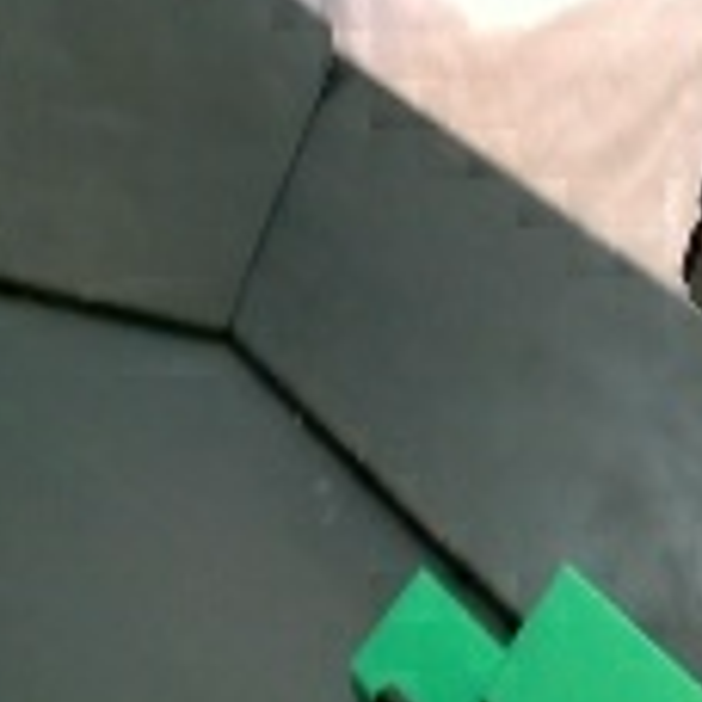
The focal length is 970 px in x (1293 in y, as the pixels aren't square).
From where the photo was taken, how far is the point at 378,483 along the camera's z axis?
51.9cm

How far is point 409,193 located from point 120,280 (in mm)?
198

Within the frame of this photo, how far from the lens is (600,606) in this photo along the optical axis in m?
0.206

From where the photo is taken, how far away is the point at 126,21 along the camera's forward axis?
0.537 m

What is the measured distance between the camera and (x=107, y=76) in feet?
1.705

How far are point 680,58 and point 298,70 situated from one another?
0.883ft

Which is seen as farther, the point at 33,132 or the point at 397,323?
the point at 397,323

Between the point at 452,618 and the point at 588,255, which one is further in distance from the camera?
the point at 588,255

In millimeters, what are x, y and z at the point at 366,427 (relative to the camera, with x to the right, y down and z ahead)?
(10, 31, 537)

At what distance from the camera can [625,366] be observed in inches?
21.11

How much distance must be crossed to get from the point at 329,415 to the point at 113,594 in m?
0.239

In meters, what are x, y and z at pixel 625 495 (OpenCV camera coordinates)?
(0.142, 0.056, 0.494)

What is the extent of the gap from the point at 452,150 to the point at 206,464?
0.914ft

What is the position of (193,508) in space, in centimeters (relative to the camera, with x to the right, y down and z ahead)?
(-6.1, 4.6, 39.5)

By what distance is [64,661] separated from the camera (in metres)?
0.278

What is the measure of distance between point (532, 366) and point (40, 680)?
0.338m

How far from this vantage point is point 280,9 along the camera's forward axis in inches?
25.96

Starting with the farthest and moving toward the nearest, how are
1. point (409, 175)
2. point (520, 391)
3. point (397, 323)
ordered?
point (409, 175) > point (397, 323) > point (520, 391)

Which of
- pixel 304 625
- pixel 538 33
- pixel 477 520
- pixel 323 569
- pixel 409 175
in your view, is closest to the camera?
pixel 304 625

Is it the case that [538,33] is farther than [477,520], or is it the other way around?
[538,33]

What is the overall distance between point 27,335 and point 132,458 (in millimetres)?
76

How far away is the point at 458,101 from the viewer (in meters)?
0.718

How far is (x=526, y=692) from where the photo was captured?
20.0 centimetres
